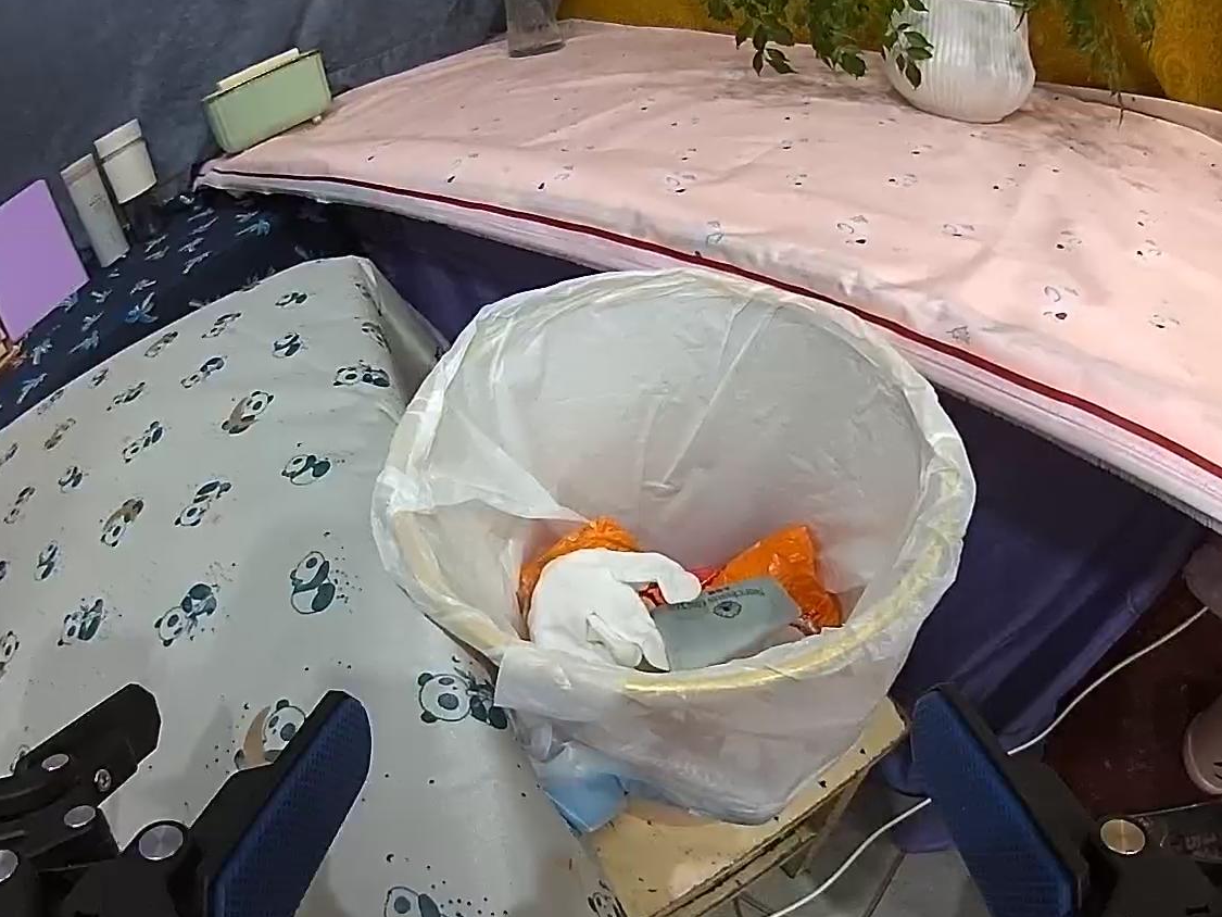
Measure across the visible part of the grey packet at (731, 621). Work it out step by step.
Real span ~ 7.5 cm
Opposite edges: (662, 640), (796, 605)
Span in pixels = sqrt((796 - 662)**2 + (640 - 605)**2) = 138 px
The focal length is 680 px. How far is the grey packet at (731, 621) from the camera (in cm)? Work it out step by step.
Depth = focal length * real span / span in pixels = 680 * 7.5 / 138 = 37.0 cm
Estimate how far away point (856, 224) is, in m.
0.355
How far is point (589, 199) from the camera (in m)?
0.398
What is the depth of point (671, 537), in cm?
48.1
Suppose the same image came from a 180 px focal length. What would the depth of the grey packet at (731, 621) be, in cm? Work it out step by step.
Depth = focal length * real span / span in pixels = 180 * 7.5 / 138 = 9.8 cm
